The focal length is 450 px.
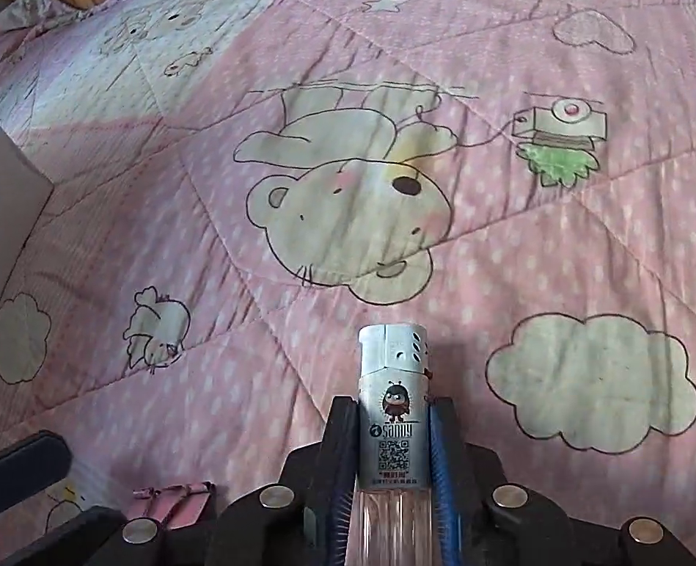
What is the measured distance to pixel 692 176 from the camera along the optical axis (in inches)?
5.49

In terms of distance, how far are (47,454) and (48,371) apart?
0.068 metres

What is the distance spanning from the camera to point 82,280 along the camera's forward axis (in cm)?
19.4

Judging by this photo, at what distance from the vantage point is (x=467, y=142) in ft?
0.569

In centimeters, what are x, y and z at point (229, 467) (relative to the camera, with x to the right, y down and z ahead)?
(-3.9, 5.9, 13.4)

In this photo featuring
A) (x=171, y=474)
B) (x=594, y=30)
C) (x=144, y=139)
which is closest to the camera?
(x=171, y=474)

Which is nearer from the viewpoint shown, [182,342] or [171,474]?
[171,474]

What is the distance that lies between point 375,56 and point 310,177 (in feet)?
0.291

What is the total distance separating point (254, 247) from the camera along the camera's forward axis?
0.570 feet

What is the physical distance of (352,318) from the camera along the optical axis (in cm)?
14.8

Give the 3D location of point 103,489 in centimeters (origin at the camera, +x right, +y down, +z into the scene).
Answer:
(-9.4, 7.6, 14.0)

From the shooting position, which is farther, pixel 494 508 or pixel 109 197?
pixel 109 197

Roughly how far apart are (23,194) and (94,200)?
59mm

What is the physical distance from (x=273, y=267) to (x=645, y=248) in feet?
0.441

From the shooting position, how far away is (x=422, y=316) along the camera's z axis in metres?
0.142

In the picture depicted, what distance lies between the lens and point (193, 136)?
22.3 cm

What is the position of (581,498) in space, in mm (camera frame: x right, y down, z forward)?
(63, 60, 102)

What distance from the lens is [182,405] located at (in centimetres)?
14.9

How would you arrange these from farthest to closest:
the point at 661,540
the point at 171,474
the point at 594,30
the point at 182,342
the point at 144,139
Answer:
the point at 144,139 > the point at 594,30 > the point at 182,342 > the point at 171,474 > the point at 661,540

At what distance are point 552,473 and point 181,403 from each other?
123mm

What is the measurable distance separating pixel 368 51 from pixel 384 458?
0.205 metres

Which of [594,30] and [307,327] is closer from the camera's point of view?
[307,327]

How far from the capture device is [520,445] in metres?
0.115
